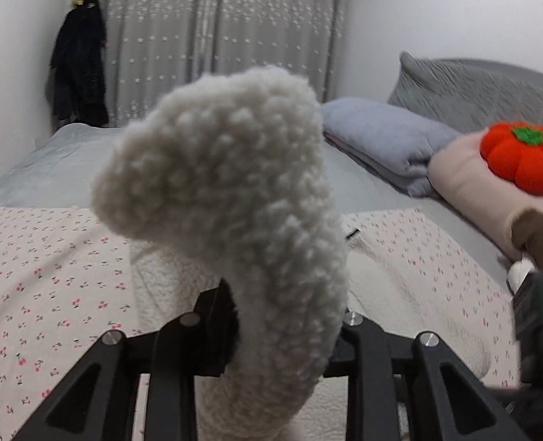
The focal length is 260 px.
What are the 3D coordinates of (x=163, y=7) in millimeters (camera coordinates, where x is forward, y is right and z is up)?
(1430, -894, 1719)

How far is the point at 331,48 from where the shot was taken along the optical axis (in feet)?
6.995

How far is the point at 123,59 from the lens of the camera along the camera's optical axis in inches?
60.75

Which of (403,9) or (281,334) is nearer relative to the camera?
(281,334)

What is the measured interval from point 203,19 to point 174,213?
2347 mm

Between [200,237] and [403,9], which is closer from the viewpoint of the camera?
[200,237]

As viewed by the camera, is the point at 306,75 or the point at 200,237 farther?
the point at 306,75

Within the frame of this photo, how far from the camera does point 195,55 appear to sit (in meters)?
1.774

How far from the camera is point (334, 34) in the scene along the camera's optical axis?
6.696 ft

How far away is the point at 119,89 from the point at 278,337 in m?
2.315

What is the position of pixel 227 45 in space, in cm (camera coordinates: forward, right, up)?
(182.5, -38.4, 148.5)

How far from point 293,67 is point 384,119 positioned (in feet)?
4.915

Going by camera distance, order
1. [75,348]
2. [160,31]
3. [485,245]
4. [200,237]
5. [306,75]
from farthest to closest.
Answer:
1. [306,75]
2. [160,31]
3. [485,245]
4. [75,348]
5. [200,237]

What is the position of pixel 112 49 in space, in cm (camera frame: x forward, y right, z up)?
(146.1, -129.9, 136.3)

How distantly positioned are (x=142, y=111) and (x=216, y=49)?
0.826 meters

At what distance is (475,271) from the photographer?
465 millimetres

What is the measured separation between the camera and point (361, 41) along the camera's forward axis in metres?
1.874

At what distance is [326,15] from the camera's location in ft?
6.294

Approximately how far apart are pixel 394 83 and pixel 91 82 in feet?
7.643

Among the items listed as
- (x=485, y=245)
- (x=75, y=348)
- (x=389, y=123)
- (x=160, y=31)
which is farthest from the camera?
(x=160, y=31)

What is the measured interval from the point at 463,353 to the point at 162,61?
2.384m

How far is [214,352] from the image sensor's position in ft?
0.237

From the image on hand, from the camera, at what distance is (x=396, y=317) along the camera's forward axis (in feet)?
1.075
